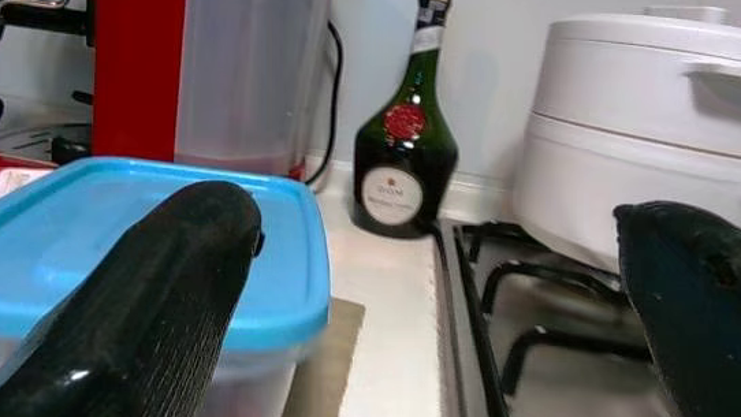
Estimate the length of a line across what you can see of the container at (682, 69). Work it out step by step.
Physical size ≈ 7.6 cm
Opposite edges: (668, 142), (693, 20)
Size in the image = √((693 - 668)² + (142 - 20)²) = 125 px
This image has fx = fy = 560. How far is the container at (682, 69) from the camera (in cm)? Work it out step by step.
Depth = focal length × physical size / size in the image = 560 × 7.6 / 125 = 34.0 cm
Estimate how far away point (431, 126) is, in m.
0.500
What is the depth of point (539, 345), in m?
0.314
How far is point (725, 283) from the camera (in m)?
0.071
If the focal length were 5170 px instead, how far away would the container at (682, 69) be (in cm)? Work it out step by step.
Depth = focal length × physical size / size in the image = 5170 × 7.6 / 125 = 314.3 cm
